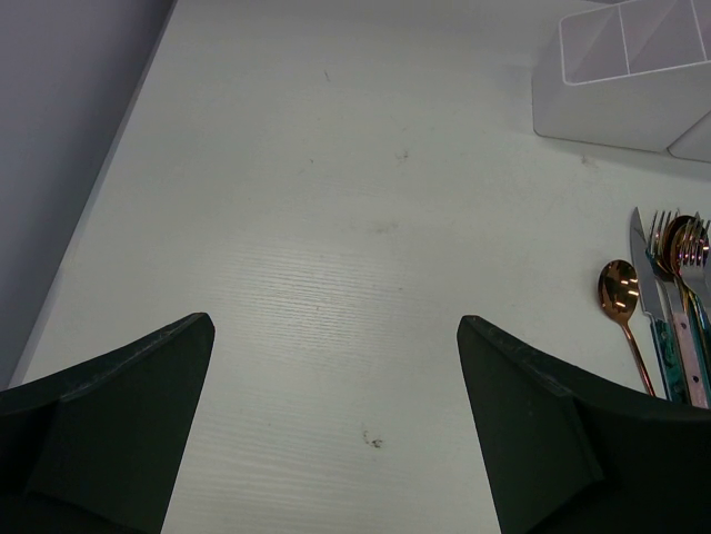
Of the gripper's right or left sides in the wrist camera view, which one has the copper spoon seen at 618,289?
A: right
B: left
A: right

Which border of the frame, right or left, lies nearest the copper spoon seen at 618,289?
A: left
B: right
B: right

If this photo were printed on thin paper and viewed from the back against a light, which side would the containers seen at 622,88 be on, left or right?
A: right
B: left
B: left

